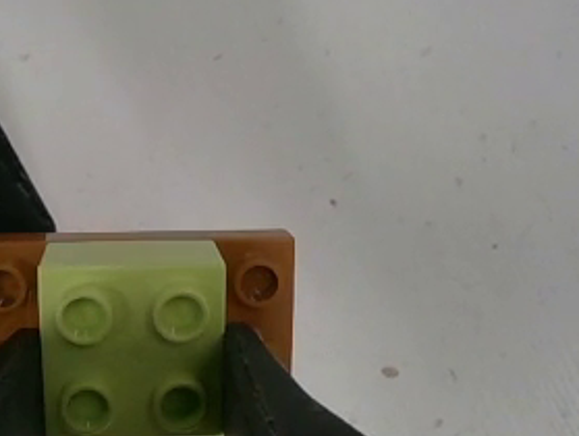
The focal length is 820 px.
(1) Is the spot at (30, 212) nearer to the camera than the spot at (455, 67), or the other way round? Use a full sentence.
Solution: From the camera's viewpoint, the closer of the spot at (455, 67) and the spot at (30, 212) is the spot at (30, 212).
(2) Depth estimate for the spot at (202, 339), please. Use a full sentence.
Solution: Seen from the camera, the spot at (202, 339) lies at a depth of 14 cm.
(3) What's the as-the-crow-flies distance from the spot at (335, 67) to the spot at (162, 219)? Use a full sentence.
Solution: Between the spot at (335, 67) and the spot at (162, 219), the distance is 10 cm.
